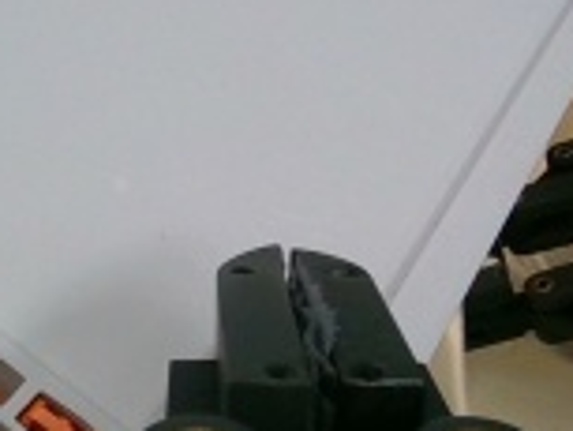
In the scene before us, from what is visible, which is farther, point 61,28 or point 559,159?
point 559,159

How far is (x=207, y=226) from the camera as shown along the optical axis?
0.122m

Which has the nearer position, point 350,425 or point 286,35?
point 350,425

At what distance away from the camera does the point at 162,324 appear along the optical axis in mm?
110

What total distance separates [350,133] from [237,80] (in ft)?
0.069

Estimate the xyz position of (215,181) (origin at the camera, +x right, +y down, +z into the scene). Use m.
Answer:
(-0.011, -0.005, 0.127)

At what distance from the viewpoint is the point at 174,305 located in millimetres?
112

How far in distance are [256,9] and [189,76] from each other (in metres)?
0.022

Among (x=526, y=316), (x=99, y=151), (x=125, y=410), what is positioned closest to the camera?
(x=125, y=410)

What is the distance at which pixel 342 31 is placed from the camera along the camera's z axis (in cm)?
15.5

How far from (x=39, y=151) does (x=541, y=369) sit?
0.931 ft

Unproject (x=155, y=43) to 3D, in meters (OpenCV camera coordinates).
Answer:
(-0.022, -0.028, 0.137)

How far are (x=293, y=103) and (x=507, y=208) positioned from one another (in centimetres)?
4.0

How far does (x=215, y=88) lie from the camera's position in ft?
0.450

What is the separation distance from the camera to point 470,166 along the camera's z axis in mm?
147

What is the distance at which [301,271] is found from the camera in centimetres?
9.9

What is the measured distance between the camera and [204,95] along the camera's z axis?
135mm

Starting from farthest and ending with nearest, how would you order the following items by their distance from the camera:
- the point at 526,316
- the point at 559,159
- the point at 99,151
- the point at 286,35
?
1. the point at 559,159
2. the point at 526,316
3. the point at 286,35
4. the point at 99,151

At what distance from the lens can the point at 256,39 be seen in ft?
0.480

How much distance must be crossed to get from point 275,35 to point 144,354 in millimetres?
67

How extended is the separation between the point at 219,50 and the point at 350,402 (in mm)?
80

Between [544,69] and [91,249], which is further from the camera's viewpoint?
[544,69]

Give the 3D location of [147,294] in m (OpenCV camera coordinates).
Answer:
(-0.020, 0.011, 0.112)
